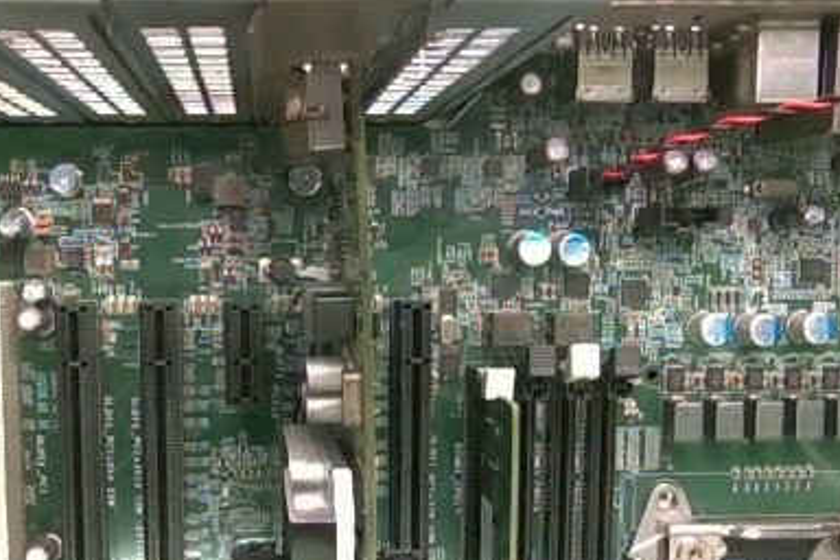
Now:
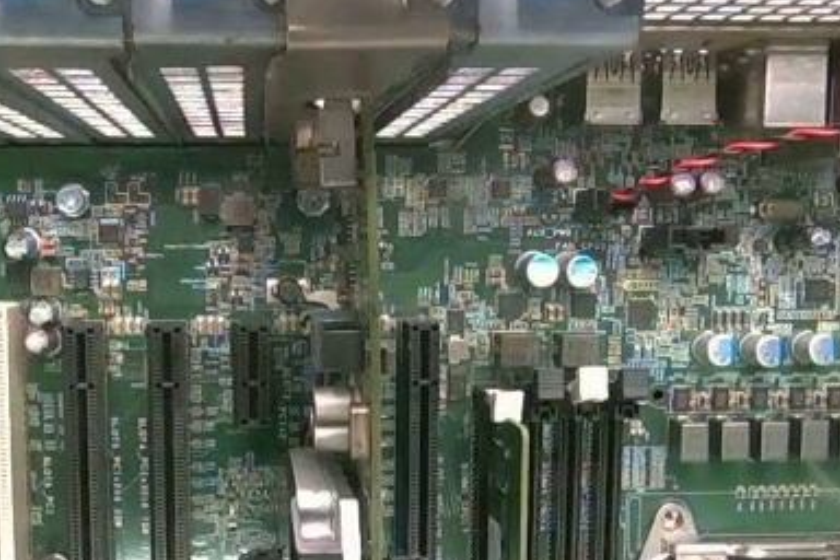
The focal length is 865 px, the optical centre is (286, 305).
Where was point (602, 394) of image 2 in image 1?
[594, 372]
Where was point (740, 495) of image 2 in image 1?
[735, 476]
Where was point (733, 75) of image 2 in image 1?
[726, 53]
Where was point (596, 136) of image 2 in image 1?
[588, 115]
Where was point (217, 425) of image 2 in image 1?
[210, 404]
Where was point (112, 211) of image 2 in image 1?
[105, 190]
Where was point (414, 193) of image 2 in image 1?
[407, 172]
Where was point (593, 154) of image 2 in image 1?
[586, 133]
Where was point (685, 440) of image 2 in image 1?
[679, 420]
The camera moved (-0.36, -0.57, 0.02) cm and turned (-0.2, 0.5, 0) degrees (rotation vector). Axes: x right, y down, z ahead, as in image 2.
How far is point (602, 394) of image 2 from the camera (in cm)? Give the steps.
Same point in image 1: (594, 372)
Lens distortion: small
Corrected for the turn = (594, 372) rotated by (0.2, -0.5, 0) degrees = (585, 369)
Parallax in y = 369 - 394 = -25 px
Pixels from centre = 369 - 305 = 64 px
Depth = (focal length * move down - pixels from centre * move ahead) / parallax = (865 * (-0.57) - 64 * 0.02) / (-25) = (-493.05 - 1.28) / (-25) = -494.33 / (-25) = 19.8 cm
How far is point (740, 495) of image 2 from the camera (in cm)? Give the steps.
Same point in image 1: (735, 476)
Lens distortion: small
Corrected for the turn = (735, 476) rotated by (0.2, -0.5, 0) degrees = (725, 472)
Parallax in y = 472 - 495 = -23 px
Pixels from centre = 472 - 305 = 167 px
Depth = (focal length * move down - pixels from centre * move ahead) / parallax = (865 * (-0.57) - 167 * 0.02) / (-23) = (-493.05 - 3.34) / (-23) = -496.39 / (-23) = 21.6 cm
